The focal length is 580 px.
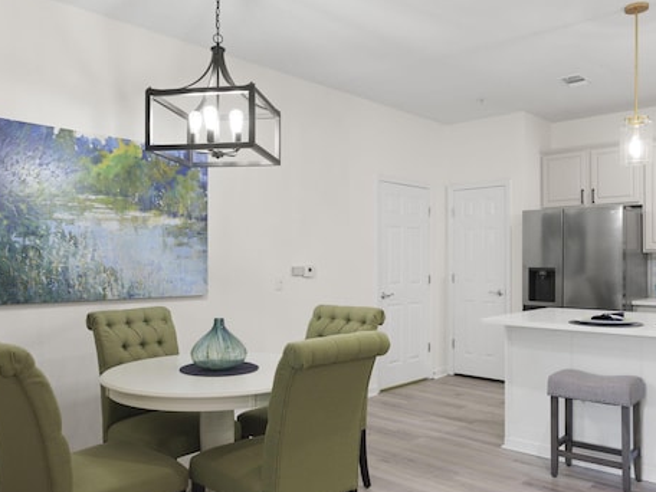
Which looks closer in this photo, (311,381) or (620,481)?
(311,381)

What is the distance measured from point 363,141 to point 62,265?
9.37 feet

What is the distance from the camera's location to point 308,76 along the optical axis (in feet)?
15.0

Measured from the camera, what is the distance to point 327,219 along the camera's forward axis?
4.82 metres

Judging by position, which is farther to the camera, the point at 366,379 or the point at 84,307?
the point at 84,307

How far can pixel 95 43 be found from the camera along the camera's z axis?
11.3 ft

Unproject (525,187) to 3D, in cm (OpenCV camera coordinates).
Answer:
(192, -56, 566)

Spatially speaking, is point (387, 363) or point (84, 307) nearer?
point (84, 307)

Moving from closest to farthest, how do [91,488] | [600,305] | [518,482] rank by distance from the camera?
[91,488]
[518,482]
[600,305]

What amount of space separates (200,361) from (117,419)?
65cm

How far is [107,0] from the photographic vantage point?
10.8 ft

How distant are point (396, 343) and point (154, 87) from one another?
3.15 m

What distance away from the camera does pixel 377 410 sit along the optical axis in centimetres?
467

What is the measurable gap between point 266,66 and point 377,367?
108 inches

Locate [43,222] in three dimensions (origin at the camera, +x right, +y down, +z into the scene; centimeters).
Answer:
(-153, -13, 314)

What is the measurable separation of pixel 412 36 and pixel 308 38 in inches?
26.3

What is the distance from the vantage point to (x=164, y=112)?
3.63 metres

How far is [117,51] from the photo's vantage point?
354 centimetres

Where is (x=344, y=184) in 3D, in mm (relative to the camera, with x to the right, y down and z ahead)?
(141, -520, 4981)

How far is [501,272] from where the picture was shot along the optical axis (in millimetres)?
5725

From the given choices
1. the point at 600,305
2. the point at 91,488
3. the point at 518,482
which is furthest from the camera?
the point at 600,305

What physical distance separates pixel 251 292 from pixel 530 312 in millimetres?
1994

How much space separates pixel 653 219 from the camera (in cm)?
521
